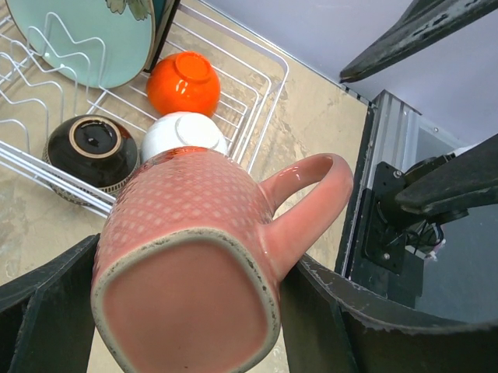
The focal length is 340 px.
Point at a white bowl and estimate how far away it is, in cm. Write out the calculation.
Location: (184, 128)
Edges: (144, 138), (221, 131)
Span in pixels = sqrt((221 - 144)^2 + (138 - 131)^2) = 77 px
Real span ≈ 9.5 cm
Depth = focal length * real span / span in pixels = 340 * 9.5 / 77 = 41.9 cm
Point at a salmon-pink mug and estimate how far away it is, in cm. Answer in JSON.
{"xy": [198, 256], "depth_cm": 9.2}
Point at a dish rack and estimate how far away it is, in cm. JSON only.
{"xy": [10, 70], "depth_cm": 45.5}
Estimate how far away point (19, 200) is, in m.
0.390
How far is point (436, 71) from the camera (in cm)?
63.6
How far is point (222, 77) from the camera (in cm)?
58.1
